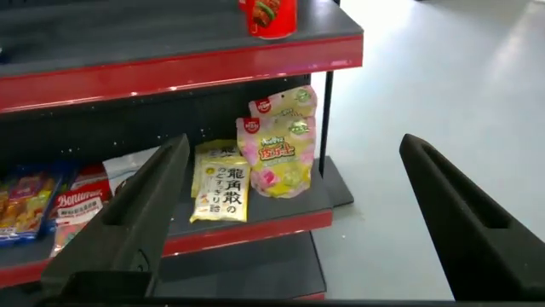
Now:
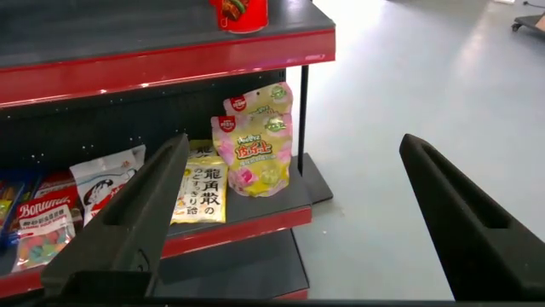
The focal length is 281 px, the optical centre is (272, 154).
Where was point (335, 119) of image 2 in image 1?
[358, 123]
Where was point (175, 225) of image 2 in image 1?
[198, 222]
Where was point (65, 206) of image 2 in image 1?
[97, 198]
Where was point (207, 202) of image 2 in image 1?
[229, 201]
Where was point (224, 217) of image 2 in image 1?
[245, 217]
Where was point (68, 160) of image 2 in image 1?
[102, 155]
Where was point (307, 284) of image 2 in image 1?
[324, 287]
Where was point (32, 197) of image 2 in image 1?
[69, 188]
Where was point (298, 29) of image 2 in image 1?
[325, 35]
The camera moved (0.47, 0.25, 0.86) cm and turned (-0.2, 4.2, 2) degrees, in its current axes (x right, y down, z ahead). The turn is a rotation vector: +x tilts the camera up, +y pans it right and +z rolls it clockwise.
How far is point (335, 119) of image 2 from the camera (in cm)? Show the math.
In image 1: (358, 123)
Lens distortion: small
With the camera's turn undone = (358, 123) rotated by (0.2, -4.2, -2) degrees = (335, 120)
Shift in y = 120 − 119 = 1 px, too small to triangulate
Depth by eye ≈ 167.0 cm
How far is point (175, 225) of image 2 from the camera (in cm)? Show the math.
In image 1: (198, 222)
Lens distortion: small
With the camera's turn undone = (198, 222) rotated by (0.2, -4.2, -2) degrees = (178, 225)
Shift in x = 178 − 175 = 3 px, too small to triangulate
Depth by eye ≈ 62.9 cm
